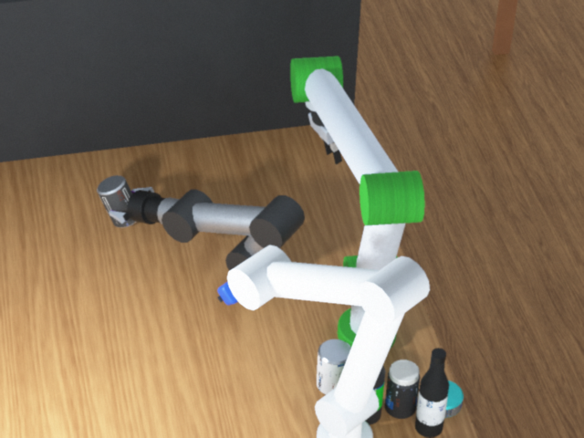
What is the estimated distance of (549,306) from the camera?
4.57 metres

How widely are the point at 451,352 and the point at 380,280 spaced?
1.93 m

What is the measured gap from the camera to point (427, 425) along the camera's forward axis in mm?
2971

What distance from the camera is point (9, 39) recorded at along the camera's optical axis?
3.40 meters

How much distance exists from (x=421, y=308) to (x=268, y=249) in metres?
0.68

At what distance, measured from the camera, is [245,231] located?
10.346ft

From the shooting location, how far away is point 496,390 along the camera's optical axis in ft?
14.11

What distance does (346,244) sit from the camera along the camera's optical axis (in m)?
3.44

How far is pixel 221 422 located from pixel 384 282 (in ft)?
2.16

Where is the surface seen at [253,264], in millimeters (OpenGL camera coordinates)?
(-74, -86, -2683)

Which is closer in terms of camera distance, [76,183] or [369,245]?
[369,245]

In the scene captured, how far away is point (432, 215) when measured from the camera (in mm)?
4886

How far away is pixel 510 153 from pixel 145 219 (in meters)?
2.16

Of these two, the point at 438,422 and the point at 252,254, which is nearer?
the point at 438,422

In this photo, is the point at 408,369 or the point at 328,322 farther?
the point at 328,322

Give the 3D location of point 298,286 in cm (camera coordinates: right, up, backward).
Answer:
(1.3, -12.7, -264.1)

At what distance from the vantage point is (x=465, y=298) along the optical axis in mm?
4589
